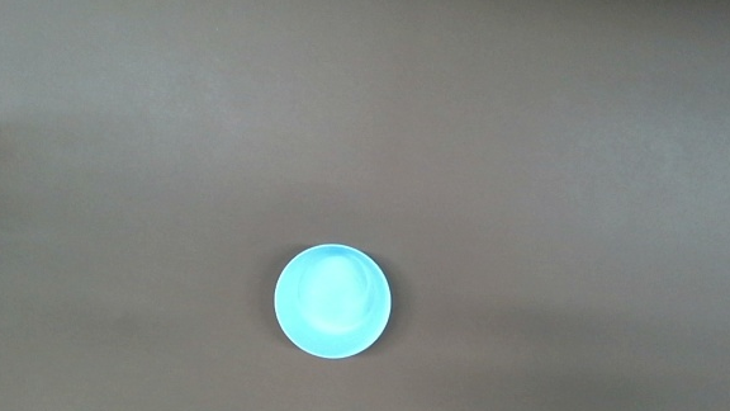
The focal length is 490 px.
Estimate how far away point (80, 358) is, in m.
0.570
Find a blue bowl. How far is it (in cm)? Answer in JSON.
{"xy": [331, 294], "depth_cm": 54.3}
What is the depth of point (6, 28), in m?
0.530
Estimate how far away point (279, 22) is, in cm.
51.8
